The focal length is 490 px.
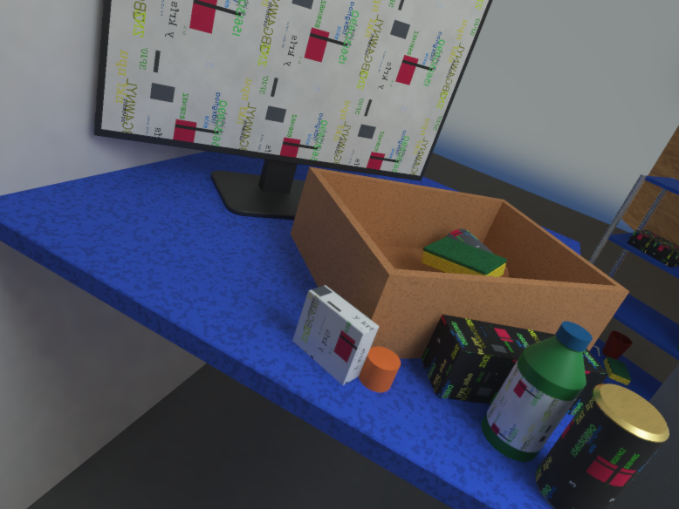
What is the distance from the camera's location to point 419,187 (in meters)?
0.836

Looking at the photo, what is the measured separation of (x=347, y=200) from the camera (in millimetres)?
802

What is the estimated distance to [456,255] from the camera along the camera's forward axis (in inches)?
29.26

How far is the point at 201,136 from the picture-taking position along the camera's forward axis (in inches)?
31.46

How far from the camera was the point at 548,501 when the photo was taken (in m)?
0.470

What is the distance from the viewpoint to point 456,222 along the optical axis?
2.977 feet

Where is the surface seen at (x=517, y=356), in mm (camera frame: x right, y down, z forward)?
(201, 114, 554)

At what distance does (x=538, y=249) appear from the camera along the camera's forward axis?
83.4 cm

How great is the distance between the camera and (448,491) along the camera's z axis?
0.467 meters

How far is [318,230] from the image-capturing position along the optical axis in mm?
707

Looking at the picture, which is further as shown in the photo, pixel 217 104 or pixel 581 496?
pixel 217 104

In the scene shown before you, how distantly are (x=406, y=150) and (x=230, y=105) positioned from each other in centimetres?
36.3

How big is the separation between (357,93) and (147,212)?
41.1 cm

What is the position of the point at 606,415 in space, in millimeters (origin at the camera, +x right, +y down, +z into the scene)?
(230, 138, 423)

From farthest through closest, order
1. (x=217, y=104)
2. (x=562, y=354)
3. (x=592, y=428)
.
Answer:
(x=217, y=104), (x=562, y=354), (x=592, y=428)

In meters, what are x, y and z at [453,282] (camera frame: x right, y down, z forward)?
(0.131, 0.032, 0.566)

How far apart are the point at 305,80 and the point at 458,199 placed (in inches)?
13.21

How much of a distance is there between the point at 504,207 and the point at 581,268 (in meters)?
0.201

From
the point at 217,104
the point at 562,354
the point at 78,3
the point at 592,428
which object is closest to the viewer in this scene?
the point at 592,428

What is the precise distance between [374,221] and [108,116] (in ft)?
1.455

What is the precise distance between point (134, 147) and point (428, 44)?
0.544m
